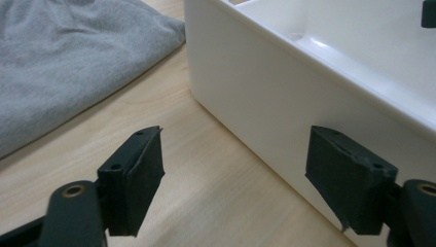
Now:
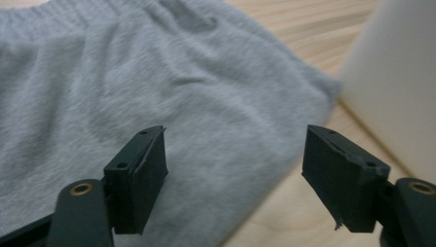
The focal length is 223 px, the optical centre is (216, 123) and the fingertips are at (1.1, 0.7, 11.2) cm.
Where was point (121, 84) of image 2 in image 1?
[18, 34]
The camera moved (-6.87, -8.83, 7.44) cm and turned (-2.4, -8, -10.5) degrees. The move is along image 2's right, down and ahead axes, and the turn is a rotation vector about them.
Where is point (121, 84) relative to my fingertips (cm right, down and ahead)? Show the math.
Match in image 1: (18, 34)
Lens distortion: small
Corrected for the turn = (18, 34) rotated by (2.4, 8, 10.5) degrees = (82, 3)
Parallax in y = 3 − 84 = -81 px
Pixels from centre = 3 − 123 = -120 px
Depth = (focal length × move down − pixels from centre × move ahead) ÷ parallax = (223 × (-8.83) − (-120) × 7.44) ÷ (-81) = (-1969.09 − (-892.8)) ÷ (-81) = -1076.29 ÷ (-81) = 13.3 cm
Right of the camera = (x − centre x) × depth ÷ focal length = (121 − 216) × 13.3 ÷ 223 = -5.7 cm
Down from the camera = (y − centre y) × depth ÷ focal length = (84 − 123) × 13.3 ÷ 223 = -2.3 cm
From the fingertips = (right, down, depth) − fingertips = (-5.7, -2.3, 13.3) − (1.1, 0.7, 11.2) = (-6.8, -3.0, 2.1) cm
Is that point where the fingertips would close? no
